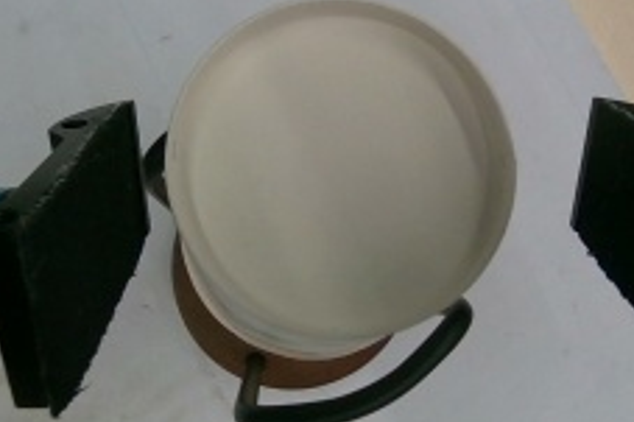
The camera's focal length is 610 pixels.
gripper aperture needed for the top cup seen at (344,171)? Use a full sentence. Answer: To grasp the top cup seen at (344,171), the gripper must open about 2.3 inches.
